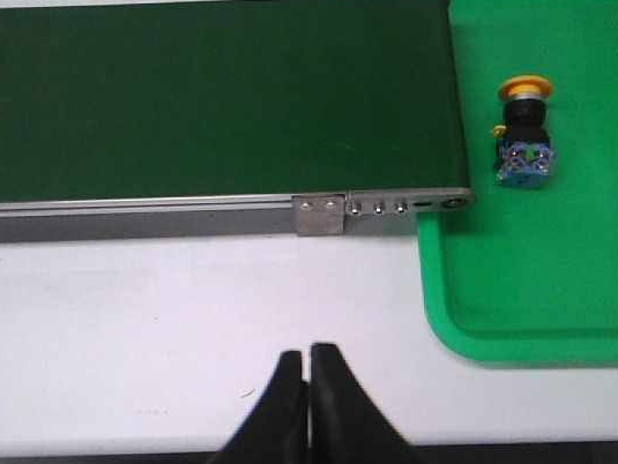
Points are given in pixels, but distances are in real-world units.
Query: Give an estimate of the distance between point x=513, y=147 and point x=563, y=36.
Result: Approximately 13.5 cm.
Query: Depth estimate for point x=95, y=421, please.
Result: Approximately 35.7 cm.
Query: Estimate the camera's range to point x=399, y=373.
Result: Approximately 36.6 cm.
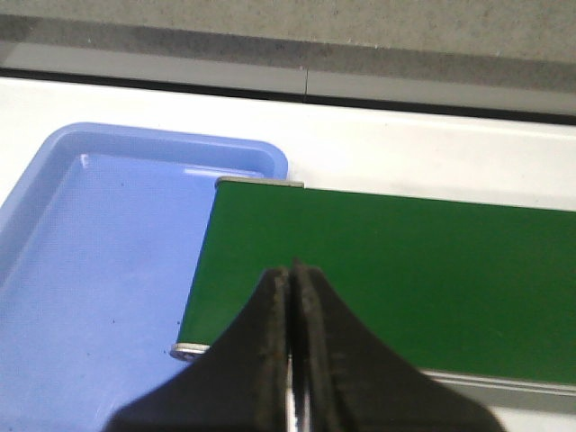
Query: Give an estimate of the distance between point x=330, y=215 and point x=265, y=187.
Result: Approximately 6.3 cm.
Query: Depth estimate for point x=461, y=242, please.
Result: Approximately 36.4 cm.
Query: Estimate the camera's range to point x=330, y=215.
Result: Approximately 37.5 cm.
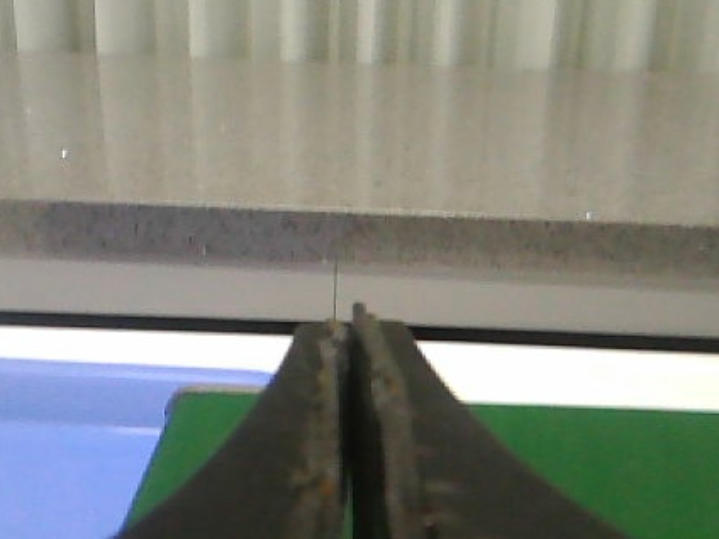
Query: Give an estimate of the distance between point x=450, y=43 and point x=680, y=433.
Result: Approximately 77.4 cm.
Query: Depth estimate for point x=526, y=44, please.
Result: Approximately 105.7 cm.
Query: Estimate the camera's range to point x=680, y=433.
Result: Approximately 38.0 cm.
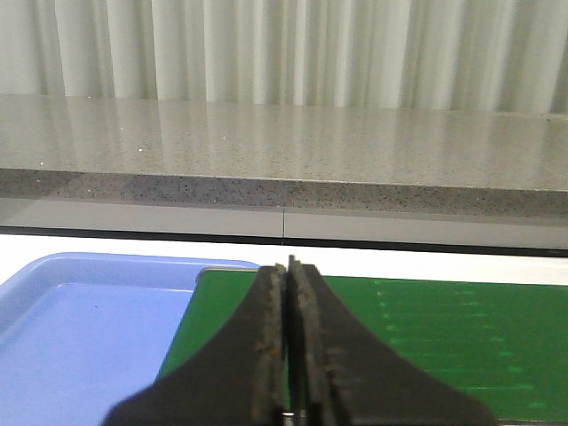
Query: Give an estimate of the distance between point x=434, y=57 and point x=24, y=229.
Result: Approximately 91.2 cm.
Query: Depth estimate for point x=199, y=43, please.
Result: Approximately 107.3 cm.
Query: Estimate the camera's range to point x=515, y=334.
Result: Approximately 32.1 cm.
